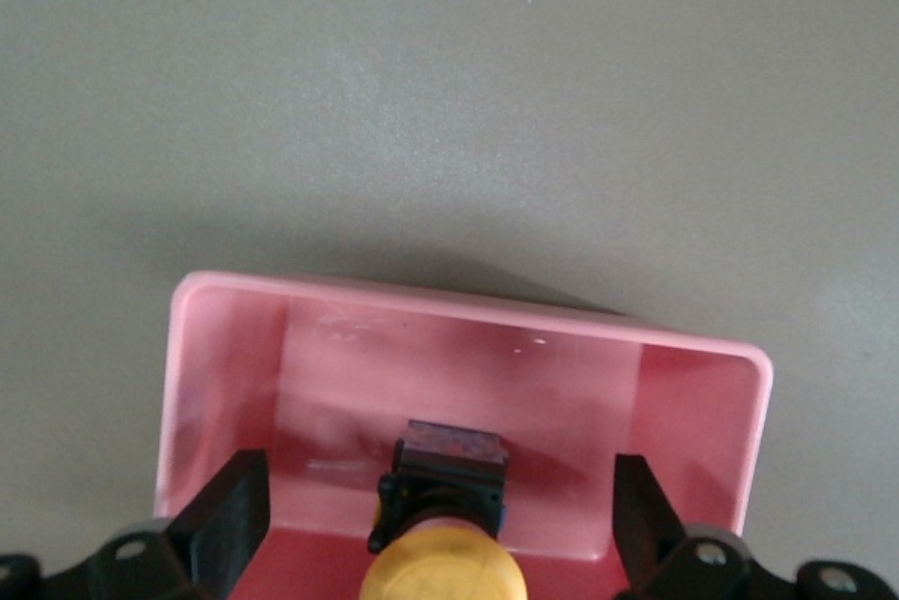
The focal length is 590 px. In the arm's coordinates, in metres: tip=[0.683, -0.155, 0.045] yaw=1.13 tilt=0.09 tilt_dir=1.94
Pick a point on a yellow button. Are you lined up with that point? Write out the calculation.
Yellow button: pixel (442, 577)
Going straight down, the gripper lands at: (446, 468)
Offset right in the picture ≈ -0.001 m
Offset up in the picture ≈ -0.009 m
Picture right, in the arm's axes = (cos(yaw), sin(yaw)) = (cos(1.13), sin(1.13)) = (0.427, 0.904)
Picture up, in the arm's axes = (-sin(yaw), cos(yaw)) = (-0.904, 0.427)
Move = offset right × picture right + offset up × picture up = -0.001 × (0.427, 0.904) + (-0.009) × (-0.904, 0.427) = (0.008, -0.005) m
Target = tip + move = (0.683, -0.155) + (0.008, -0.005) = (0.691, -0.160) m
Distance to move = √(0.008² + (-0.005)²) = 0.009 m
Lined up (within 0.02 m)? 0.009 < 0.02, so yes
